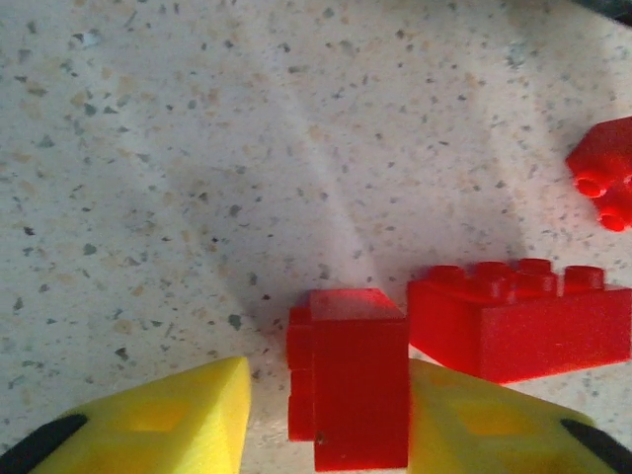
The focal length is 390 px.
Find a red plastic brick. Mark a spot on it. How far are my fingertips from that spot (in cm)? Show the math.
Where the fingertips would meet: at (321, 377), depth ~ 9.3 cm
Red plastic brick: at (599, 163), depth ~ 11.7 cm
Ahead = object depth - fingertip depth = 11.7 - 9.3 = 2.4 cm
Right of the fingertips ~ 8.6 cm
Down from the fingertips ~ -5.7 cm
Straight-line distance = sqrt(ahead**2 + right**2 + down**2) = sqrt(2.4**2 + 8.6**2 + (-5.7)**2) = 10.6 cm
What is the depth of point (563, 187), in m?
0.128
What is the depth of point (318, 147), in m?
0.104
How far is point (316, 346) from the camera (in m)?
0.075
